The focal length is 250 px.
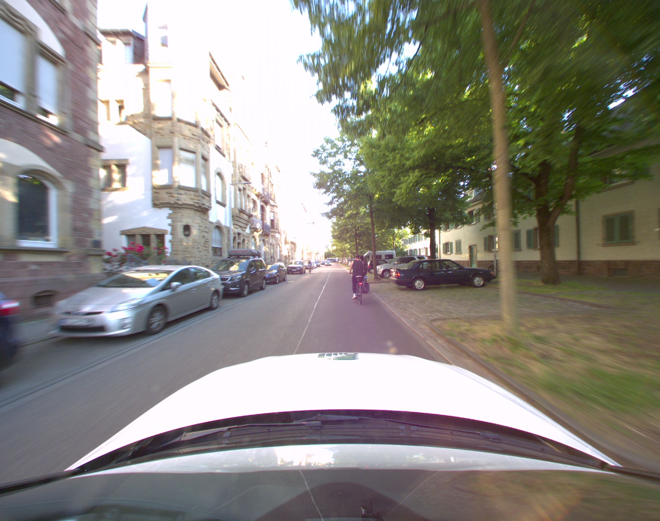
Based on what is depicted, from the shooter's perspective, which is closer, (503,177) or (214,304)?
(503,177)

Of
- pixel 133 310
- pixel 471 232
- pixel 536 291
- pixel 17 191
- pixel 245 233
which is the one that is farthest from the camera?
pixel 471 232

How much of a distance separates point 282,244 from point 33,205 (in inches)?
1153

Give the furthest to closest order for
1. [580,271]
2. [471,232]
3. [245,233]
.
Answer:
[471,232] → [245,233] → [580,271]

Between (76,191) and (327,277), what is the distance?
1682 centimetres

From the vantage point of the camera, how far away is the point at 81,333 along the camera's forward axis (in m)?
4.62

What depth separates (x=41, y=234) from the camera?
7.10m

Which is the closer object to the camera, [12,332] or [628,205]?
[12,332]

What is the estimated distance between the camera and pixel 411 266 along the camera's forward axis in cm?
1273

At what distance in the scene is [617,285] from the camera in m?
9.52

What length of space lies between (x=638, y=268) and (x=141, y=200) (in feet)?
80.7

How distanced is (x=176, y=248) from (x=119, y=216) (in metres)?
3.57

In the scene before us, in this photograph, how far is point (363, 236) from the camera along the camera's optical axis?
93.8 feet

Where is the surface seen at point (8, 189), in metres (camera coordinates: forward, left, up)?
(5.89, 7.79, 1.65)

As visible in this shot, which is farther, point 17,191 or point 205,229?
point 205,229

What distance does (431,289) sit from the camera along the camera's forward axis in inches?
453

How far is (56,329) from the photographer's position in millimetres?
4649

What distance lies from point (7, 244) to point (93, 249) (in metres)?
2.11

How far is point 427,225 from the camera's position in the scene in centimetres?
2211

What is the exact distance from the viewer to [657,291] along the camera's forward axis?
25.9 ft

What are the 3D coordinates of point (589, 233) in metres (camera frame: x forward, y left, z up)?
(13.34, -13.76, 1.36)

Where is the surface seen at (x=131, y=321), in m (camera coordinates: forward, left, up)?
(4.87, 4.00, -1.21)

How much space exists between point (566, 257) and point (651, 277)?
4.05 meters
